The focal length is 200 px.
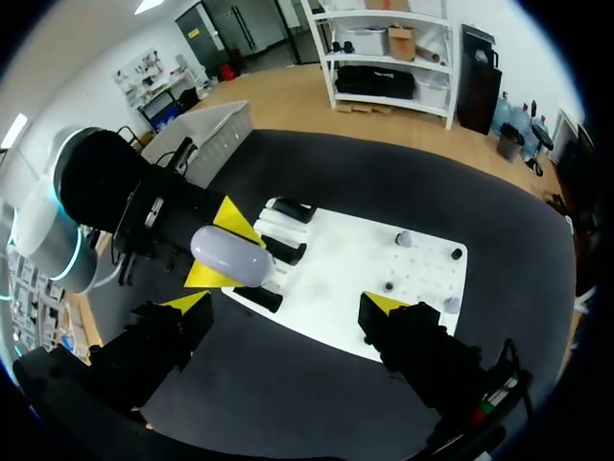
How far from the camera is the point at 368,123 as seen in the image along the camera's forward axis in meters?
1.527

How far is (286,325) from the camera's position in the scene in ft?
0.702

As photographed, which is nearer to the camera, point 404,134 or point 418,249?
point 418,249

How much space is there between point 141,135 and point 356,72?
383.1 cm

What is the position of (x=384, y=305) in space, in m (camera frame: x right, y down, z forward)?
(0.043, 0.039, 0.084)

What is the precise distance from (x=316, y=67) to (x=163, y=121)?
2886 millimetres

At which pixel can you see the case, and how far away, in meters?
(230, 254), 0.107 meters

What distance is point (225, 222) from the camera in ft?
0.427

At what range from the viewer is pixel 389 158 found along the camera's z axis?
0.303 m

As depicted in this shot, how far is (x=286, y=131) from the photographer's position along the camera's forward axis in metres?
0.425

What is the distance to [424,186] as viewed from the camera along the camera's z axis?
25.7cm

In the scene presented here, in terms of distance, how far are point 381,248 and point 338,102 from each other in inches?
79.14

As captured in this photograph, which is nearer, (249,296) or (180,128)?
(249,296)

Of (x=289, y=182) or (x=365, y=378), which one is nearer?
(x=365, y=378)

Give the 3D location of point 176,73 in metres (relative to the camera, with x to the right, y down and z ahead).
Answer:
(-2.563, -3.297, 2.961)

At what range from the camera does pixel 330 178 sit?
12.34 inches

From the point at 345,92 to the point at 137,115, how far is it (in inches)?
147.92

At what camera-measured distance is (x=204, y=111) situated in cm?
49.1
